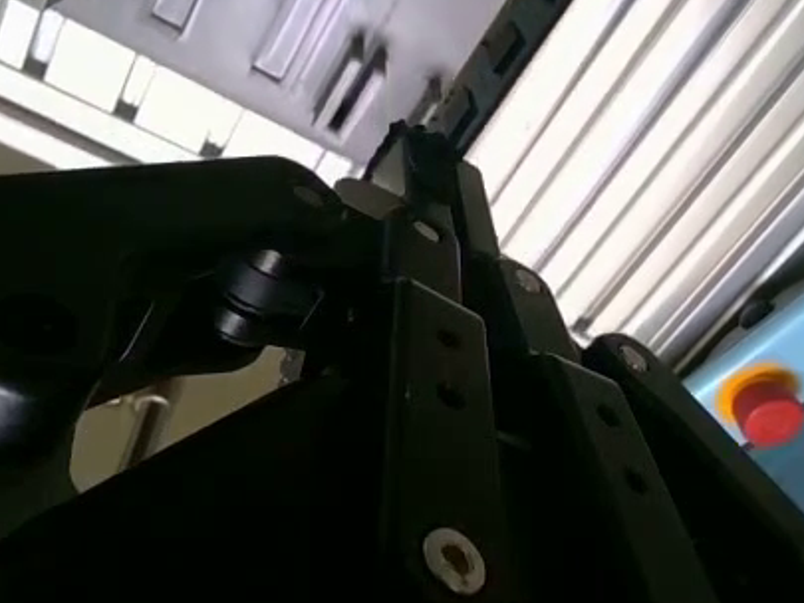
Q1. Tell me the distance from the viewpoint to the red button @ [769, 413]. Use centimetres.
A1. Roughly 34.4 centimetres.

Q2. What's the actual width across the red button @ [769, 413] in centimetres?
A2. That'd be about 2.7 centimetres.

